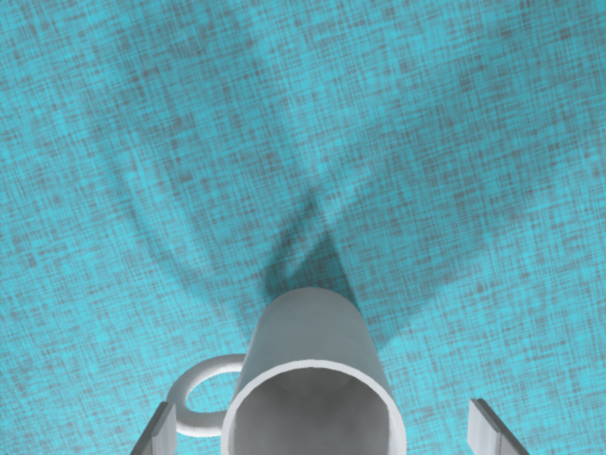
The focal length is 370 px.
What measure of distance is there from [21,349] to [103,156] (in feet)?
0.464

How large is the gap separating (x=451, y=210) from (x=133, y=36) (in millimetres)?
218

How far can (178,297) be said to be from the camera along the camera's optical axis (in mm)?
241

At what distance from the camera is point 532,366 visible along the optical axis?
245 millimetres

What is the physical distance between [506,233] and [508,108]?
76 millimetres

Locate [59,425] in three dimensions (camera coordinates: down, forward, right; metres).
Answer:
(0.135, 0.255, -0.167)

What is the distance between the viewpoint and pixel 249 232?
0.769 ft

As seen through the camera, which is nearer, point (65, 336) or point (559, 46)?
point (559, 46)

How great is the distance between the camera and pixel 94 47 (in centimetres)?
22.0

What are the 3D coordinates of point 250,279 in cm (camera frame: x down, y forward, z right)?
(3.3, 23.9, -3.4)

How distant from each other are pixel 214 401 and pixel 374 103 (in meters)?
0.219

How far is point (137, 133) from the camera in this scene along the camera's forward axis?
22.6 centimetres

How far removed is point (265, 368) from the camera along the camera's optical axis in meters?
0.150

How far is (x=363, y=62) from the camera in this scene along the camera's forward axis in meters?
0.219

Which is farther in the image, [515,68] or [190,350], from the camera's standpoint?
[190,350]

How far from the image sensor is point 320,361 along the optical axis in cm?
14.6
